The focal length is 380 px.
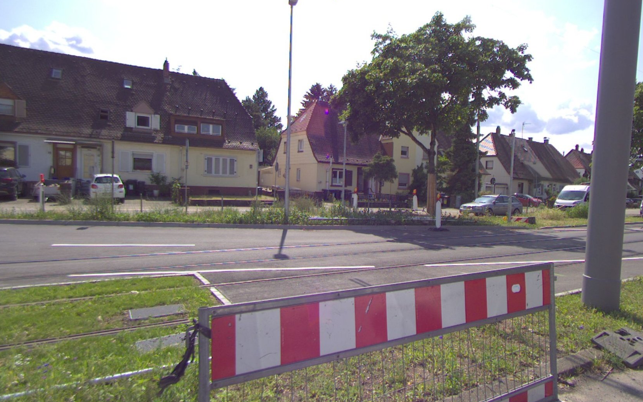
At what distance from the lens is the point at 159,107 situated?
28.4 m

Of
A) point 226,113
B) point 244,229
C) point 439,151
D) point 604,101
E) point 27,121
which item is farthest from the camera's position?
point 439,151

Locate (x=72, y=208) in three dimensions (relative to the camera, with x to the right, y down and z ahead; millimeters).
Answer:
(-8717, 261, 13562)

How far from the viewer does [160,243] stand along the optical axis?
9412 mm

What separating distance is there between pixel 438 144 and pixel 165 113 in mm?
28703

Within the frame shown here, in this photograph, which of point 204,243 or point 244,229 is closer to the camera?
point 204,243

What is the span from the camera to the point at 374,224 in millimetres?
15932

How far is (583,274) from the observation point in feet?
16.9

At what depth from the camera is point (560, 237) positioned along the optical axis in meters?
13.9

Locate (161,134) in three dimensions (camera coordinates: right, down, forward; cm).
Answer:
(-1120, -448, 2695)

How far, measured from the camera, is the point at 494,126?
175 ft

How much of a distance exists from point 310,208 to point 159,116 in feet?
55.0

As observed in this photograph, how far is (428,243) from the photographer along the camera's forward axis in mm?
11276

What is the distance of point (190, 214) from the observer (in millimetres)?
14790

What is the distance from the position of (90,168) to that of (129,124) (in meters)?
3.79

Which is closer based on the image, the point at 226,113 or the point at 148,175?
the point at 148,175

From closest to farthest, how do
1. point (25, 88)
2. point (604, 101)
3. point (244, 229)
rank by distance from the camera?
point (604, 101) < point (244, 229) < point (25, 88)

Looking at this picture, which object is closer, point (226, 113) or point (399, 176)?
point (226, 113)

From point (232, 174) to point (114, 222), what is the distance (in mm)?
16176

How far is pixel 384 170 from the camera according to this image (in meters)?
32.2

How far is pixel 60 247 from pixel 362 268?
656 cm

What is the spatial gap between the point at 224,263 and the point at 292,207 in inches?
350

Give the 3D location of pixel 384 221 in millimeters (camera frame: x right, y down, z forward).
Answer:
(2708, 829, 16270)
